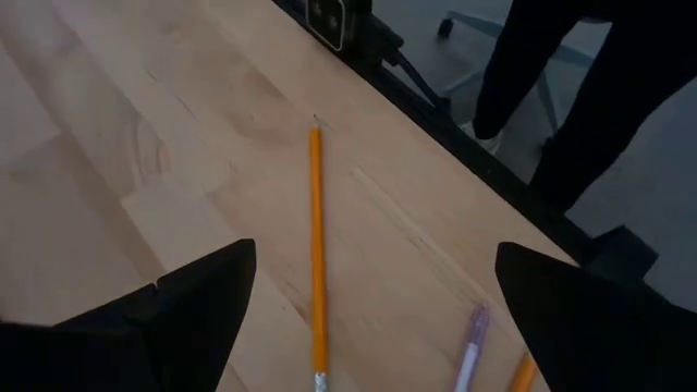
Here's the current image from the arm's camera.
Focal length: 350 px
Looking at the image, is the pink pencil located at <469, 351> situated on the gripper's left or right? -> right
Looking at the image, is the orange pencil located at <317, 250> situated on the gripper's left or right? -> left
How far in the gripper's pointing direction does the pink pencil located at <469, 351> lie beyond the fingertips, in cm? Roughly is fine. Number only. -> 6
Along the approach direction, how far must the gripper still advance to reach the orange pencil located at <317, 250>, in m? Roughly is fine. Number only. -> 0.10
